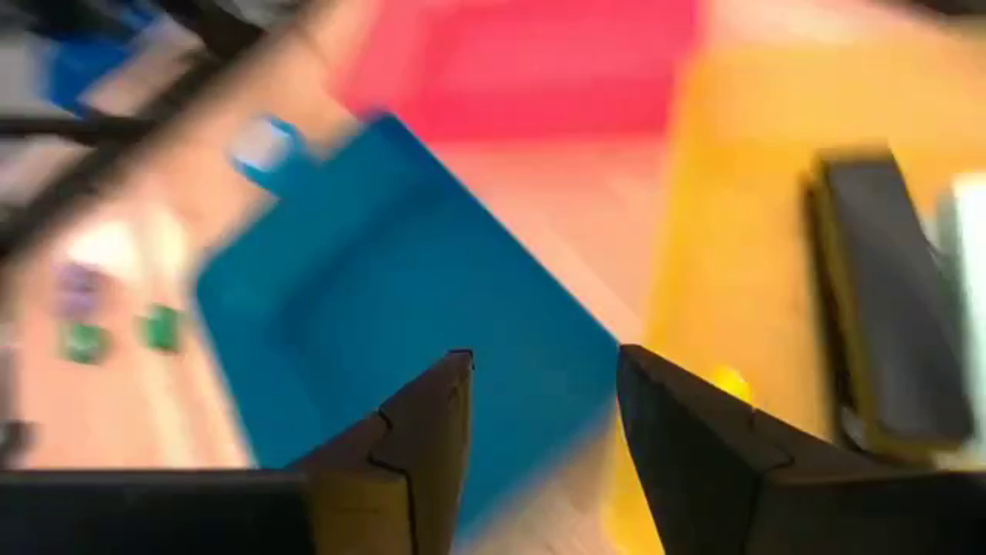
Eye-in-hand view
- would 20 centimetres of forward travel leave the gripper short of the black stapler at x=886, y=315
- no
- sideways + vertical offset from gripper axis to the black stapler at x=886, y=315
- 14.3 centimetres to the right, 2.5 centimetres down
